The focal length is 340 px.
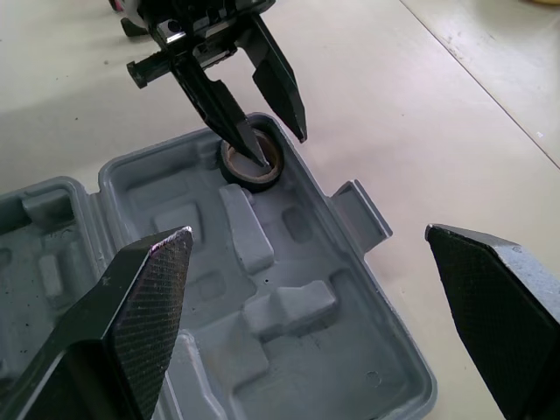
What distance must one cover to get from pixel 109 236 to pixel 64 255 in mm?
29

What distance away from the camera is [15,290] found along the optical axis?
184mm

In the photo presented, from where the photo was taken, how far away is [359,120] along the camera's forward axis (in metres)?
0.261

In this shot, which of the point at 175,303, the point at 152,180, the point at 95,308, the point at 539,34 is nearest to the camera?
the point at 95,308

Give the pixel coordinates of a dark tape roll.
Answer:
[251,162]

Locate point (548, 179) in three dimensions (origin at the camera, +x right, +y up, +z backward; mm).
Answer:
(195, 24, -248)

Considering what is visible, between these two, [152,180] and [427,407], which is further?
[152,180]

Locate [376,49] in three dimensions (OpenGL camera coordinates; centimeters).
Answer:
(8.4, 14.4, -30.1)

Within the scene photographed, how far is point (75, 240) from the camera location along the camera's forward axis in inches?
7.64

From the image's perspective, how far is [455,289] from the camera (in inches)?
3.47

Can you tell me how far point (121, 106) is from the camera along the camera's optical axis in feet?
0.835

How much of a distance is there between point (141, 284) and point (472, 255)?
0.240 feet

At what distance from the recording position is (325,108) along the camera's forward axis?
10.37 inches

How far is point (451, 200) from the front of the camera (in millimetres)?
234

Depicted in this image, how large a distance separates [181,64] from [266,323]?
0.475 feet

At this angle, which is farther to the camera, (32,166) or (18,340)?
(32,166)

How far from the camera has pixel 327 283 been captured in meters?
0.194

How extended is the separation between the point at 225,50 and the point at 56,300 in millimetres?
169
